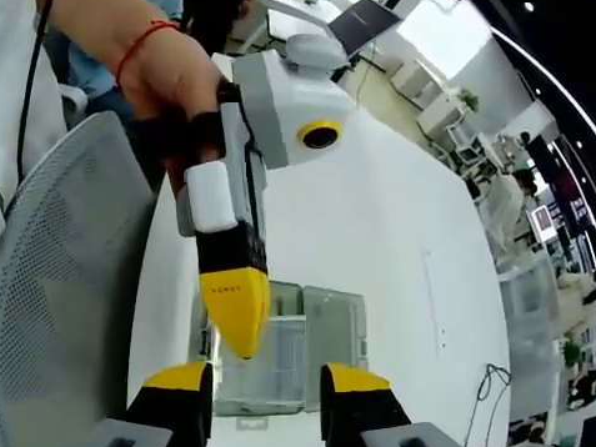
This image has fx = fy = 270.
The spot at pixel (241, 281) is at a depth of 115 mm.
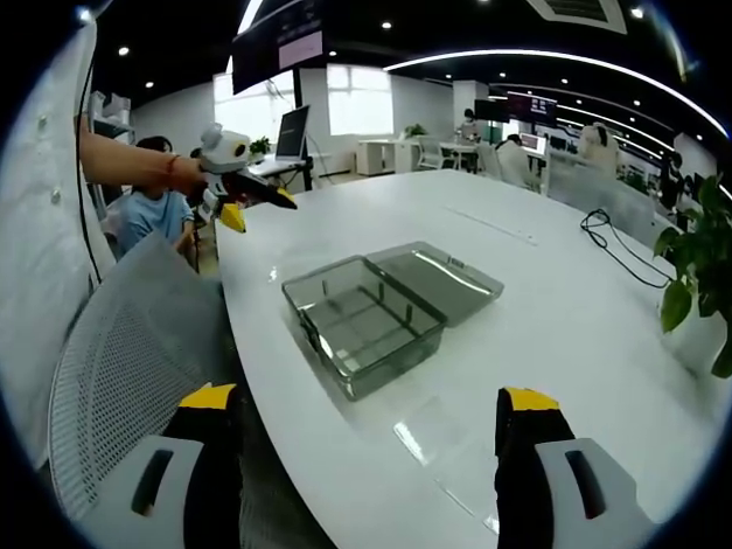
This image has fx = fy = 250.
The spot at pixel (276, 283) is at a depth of 371 mm.
